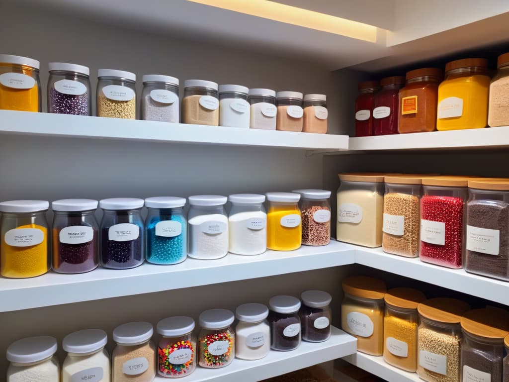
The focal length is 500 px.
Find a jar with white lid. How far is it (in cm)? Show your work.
Position in the image: (122, 233)
Opposite edges: (122, 197), (122, 269)
Apparent size = 269 − 197 = 72 px
True size ≈ 14.0 cm
Distance from the camera = focal length × true size ÷ apparent size = 500 × 14.0 ÷ 72 = 97.2 cm
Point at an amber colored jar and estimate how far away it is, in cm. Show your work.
Position in the image: (419, 101)
Opposite edges: (411, 132), (427, 67)
Apparent size = √((427 − 411)² + (132 − 67)²) = 67 px
True size ≈ 14.8 cm
Distance from the camera = focal length × true size ÷ apparent size = 500 × 14.8 ÷ 67 = 110.4 cm
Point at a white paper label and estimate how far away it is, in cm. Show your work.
Position in the image: (24, 237)
Opposite edges: (5, 238), (43, 236)
Apparent size = √((43 − 5)² + (238 − 236)²) = 38 px
True size ≈ 7.0 cm
Distance from the camera = focal length × true size ÷ apparent size = 500 × 7.0 ÷ 38 = 92.1 cm
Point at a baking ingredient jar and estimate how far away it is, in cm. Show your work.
Position in the image: (401, 327)
Opposite edges: (399, 368), (402, 288)
Apparent size = √((402 − 399)² + (368 − 288)²) = 80 px
True size ≈ 18.3 cm
Distance from the camera = focal length × true size ÷ apparent size = 500 × 18.3 ÷ 80 = 114.4 cm
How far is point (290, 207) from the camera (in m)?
1.150
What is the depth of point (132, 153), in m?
1.124
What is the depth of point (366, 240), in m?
1.204
